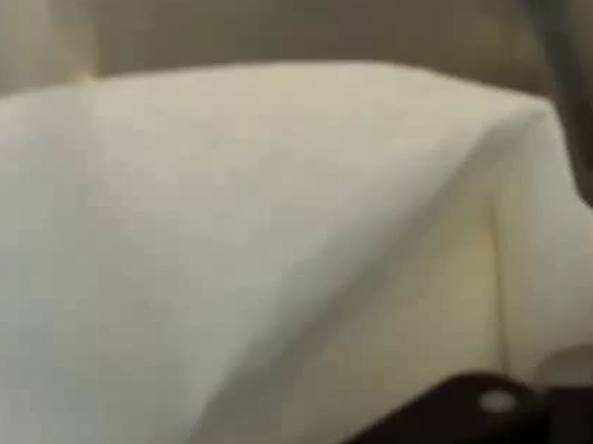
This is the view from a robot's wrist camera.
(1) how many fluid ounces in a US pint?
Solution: There are 16 US fluid ounces in a US pint.
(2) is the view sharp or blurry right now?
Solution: blurry
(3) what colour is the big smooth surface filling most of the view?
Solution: It's off-white.
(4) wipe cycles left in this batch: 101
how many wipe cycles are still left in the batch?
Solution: 101 wipe cycles
(5) Give the 3D distance separating point x=477, y=46 and the point seen at x=193, y=320. Roughly is fine. Use a full sentence.
Solution: Between point x=477, y=46 and the point seen at x=193, y=320, the distance is 6 cm.
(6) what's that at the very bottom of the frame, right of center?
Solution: It's a dark, rounded piece with a pale spot on it, probably part of the gripper.
(7) How far does point x=455, y=297 sit from point x=165, y=259? Roughly is fine. Use a full sentence.
Solution: Taking depth into account, point x=165, y=259 and point x=455, y=297 are 4 cm apart.
